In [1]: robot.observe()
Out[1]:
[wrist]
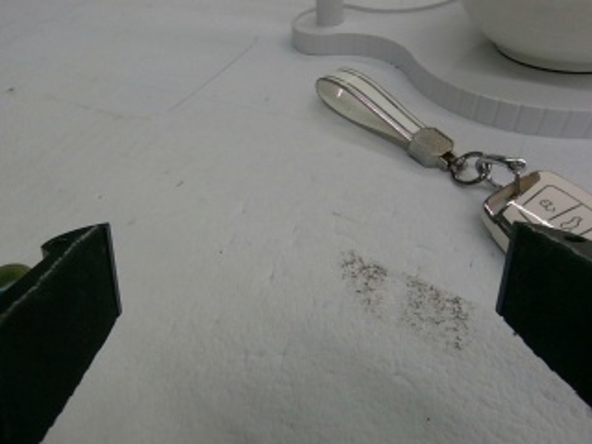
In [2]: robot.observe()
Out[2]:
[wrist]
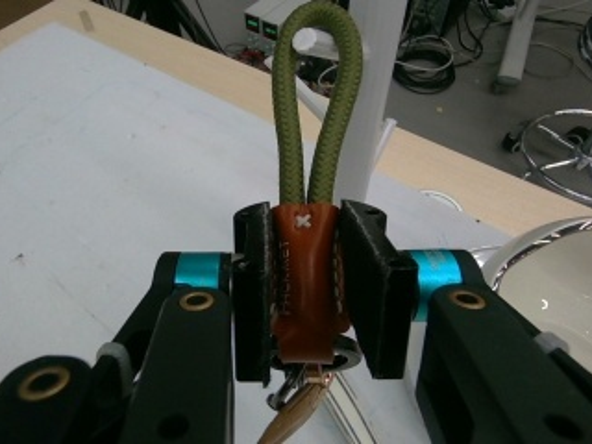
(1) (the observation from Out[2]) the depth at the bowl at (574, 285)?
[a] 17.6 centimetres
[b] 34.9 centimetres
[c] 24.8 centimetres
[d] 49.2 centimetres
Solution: [c]
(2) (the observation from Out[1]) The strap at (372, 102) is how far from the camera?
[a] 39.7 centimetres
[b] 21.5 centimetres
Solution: [b]
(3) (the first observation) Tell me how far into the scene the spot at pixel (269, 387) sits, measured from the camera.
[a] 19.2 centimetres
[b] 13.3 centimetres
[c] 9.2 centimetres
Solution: [b]
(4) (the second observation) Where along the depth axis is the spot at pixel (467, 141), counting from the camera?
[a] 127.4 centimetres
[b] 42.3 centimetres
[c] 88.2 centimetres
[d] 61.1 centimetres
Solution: [a]
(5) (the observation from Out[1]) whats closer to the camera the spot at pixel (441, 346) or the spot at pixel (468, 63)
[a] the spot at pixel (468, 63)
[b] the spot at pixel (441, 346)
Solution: [b]
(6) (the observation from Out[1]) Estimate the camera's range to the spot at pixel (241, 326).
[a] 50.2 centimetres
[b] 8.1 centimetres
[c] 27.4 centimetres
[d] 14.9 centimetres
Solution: [d]
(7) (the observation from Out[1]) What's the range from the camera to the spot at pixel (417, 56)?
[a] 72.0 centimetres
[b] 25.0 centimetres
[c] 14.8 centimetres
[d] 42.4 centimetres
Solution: [b]
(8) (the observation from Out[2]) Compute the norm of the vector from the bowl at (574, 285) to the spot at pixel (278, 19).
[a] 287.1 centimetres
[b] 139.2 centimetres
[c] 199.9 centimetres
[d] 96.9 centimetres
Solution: [b]
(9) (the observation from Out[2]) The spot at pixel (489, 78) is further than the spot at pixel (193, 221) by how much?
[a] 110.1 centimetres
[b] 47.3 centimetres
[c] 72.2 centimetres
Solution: [a]
